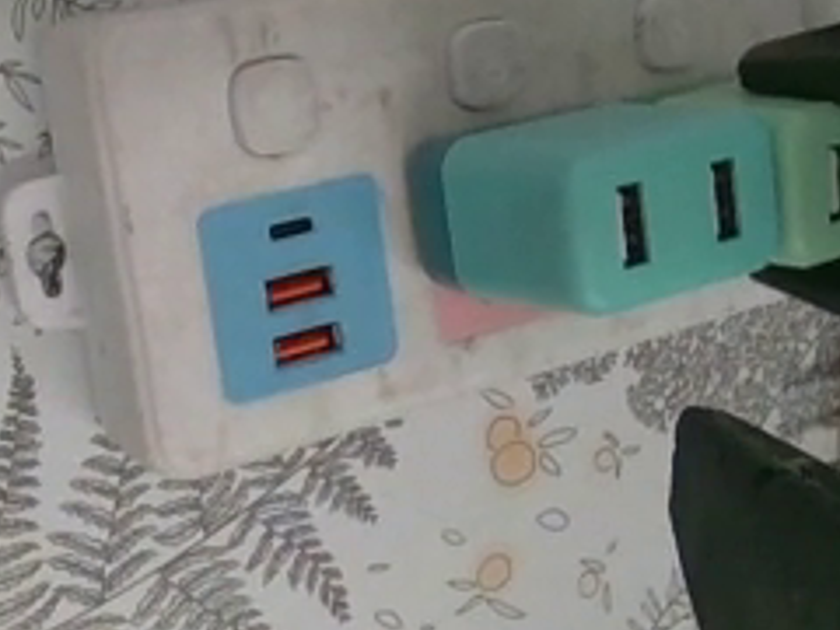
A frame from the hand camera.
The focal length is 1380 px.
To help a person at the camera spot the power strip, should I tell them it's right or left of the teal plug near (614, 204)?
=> Left
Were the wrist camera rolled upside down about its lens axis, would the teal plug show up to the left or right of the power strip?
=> Left
